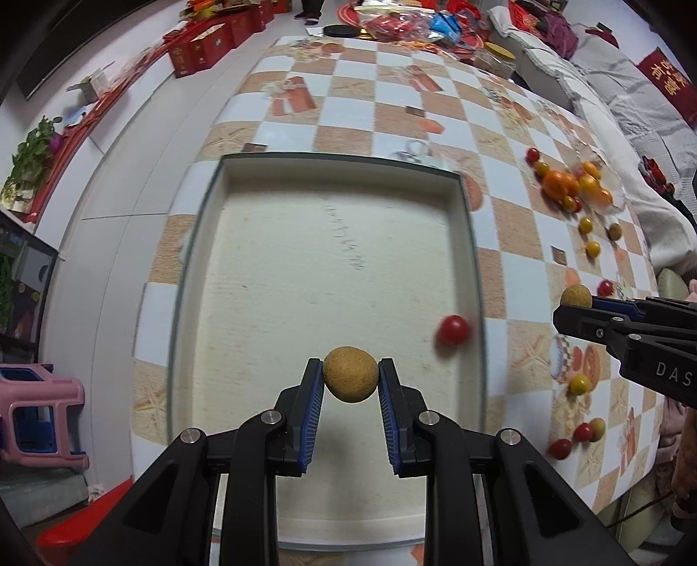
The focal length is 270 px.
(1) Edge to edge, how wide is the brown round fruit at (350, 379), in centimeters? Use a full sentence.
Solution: The brown round fruit at (350, 379) is approximately 2.3 cm in width.
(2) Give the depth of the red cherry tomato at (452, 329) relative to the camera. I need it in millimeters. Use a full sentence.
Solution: Seen from the camera, the red cherry tomato at (452, 329) lies at a depth of 178 mm.
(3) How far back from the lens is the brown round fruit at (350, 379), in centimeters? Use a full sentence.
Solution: Measured from the camera, the brown round fruit at (350, 379) is 10.4 cm away.
